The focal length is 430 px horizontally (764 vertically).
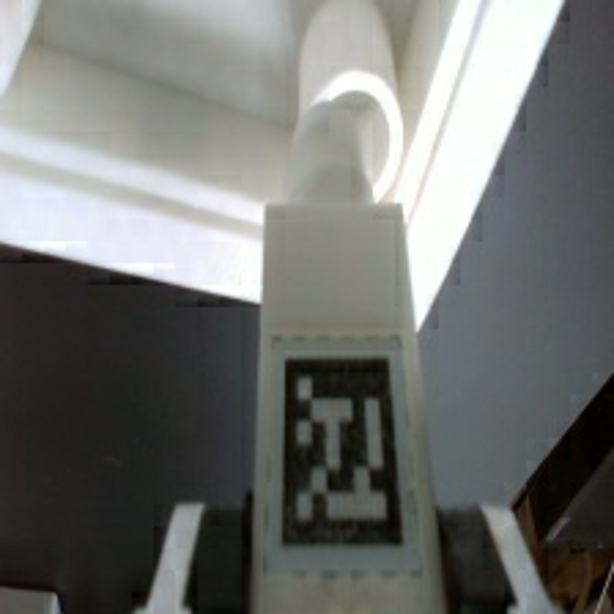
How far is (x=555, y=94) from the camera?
0.168m

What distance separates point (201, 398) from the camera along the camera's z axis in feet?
0.816

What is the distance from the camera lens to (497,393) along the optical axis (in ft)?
0.849

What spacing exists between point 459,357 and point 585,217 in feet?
0.237

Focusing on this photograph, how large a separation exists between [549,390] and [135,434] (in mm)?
249

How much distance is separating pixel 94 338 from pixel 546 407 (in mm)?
261

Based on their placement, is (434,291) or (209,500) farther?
(209,500)

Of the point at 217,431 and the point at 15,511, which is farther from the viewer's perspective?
the point at 15,511

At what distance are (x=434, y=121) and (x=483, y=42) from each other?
0.061 ft

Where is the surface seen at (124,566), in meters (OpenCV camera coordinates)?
(-0.150, 0.120, 0.350)

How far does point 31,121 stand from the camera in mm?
134

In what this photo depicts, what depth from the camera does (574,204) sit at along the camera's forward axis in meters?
0.193

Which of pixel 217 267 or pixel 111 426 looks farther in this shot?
pixel 111 426

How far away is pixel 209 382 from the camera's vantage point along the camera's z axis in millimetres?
241

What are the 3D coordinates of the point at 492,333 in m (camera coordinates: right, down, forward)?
(0.097, 0.009, 0.232)

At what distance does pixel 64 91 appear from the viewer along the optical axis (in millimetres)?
141

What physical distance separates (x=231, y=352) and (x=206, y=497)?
101mm

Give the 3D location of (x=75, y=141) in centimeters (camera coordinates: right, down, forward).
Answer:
(-7.3, -2.8, 13.5)

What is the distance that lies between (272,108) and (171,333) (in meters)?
0.097

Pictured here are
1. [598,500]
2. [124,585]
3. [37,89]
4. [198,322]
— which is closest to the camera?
[37,89]

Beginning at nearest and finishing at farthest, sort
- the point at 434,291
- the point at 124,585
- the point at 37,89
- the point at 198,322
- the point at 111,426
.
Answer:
the point at 37,89 < the point at 434,291 < the point at 198,322 < the point at 111,426 < the point at 124,585

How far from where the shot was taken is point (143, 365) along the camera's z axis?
233 mm

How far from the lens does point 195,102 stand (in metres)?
0.156
